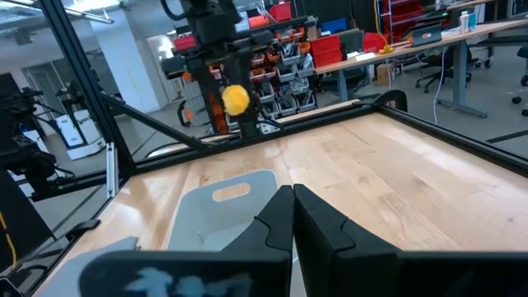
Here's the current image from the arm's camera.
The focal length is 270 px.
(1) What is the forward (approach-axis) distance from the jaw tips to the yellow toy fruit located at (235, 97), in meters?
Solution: Approximately 0.33 meters.
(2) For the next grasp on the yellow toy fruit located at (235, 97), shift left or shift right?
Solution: Left.
